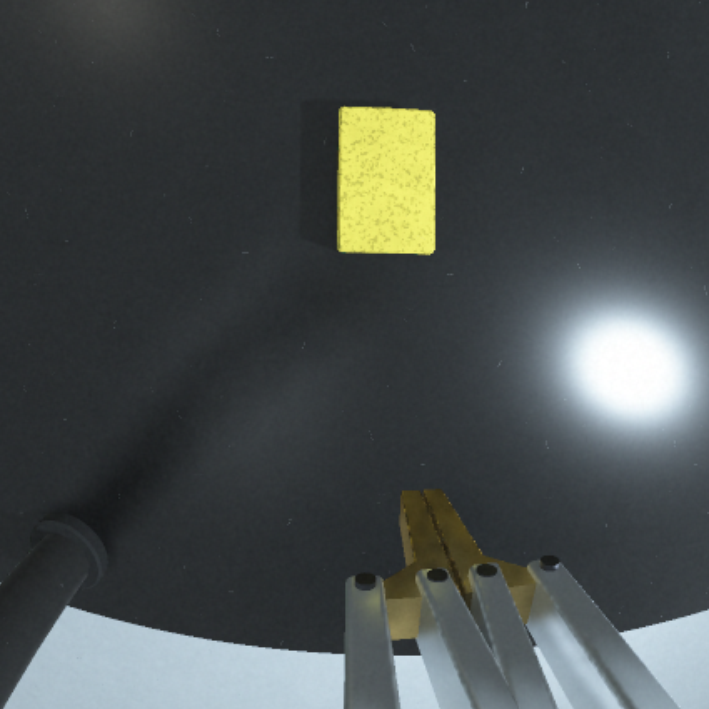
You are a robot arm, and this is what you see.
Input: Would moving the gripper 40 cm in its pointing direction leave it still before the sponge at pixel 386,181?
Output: No.
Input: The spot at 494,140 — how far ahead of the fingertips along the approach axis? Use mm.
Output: 242
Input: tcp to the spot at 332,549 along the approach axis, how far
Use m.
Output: 0.260
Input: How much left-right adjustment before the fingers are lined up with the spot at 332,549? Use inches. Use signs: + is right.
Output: -1.1
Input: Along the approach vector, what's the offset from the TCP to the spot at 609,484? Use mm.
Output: 259
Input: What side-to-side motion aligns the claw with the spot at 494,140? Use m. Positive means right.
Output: +0.108
